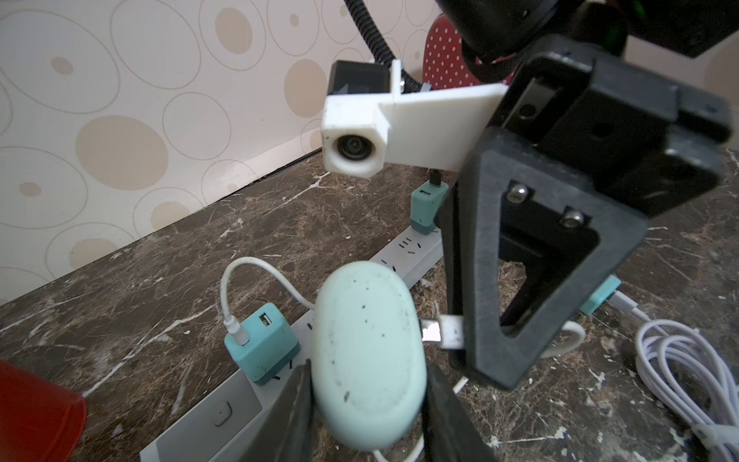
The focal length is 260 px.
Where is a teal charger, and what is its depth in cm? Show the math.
Pixel: (270, 349)
Edge pixels: (244, 320), (282, 367)
Size in pixels = √((282 - 244)² + (367 - 320)²) = 60 px
True size ≈ 4.7 cm
Depth = focal length × true size / size in pixels = 260 × 4.7 / 60 = 20.4 cm
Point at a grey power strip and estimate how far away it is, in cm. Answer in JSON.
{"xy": [211, 435], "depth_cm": 18.1}
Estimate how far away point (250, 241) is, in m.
0.37
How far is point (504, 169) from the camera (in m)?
0.10
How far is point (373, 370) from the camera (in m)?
0.08
